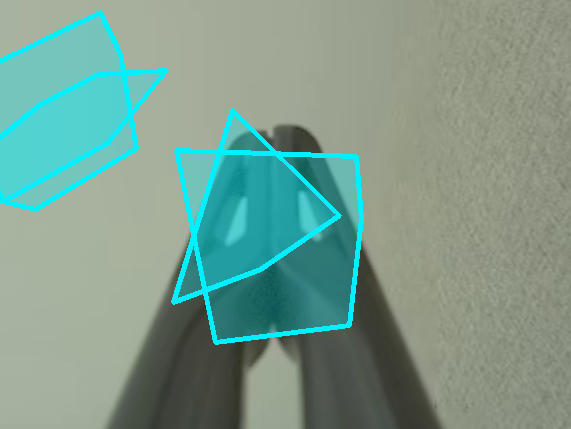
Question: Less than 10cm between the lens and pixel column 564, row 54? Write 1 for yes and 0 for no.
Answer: 0

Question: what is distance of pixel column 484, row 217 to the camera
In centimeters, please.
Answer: 31.3cm

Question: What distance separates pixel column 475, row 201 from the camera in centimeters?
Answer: 32.2cm

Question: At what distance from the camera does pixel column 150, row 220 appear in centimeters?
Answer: 96.2cm

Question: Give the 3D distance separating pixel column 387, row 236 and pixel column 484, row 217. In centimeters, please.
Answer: 14.3cm

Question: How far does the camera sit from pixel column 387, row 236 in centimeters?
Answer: 45.3cm

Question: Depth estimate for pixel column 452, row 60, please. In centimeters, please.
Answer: 35.1cm

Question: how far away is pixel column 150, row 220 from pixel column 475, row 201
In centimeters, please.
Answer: 69.3cm

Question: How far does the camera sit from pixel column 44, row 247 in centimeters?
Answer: 98.3cm

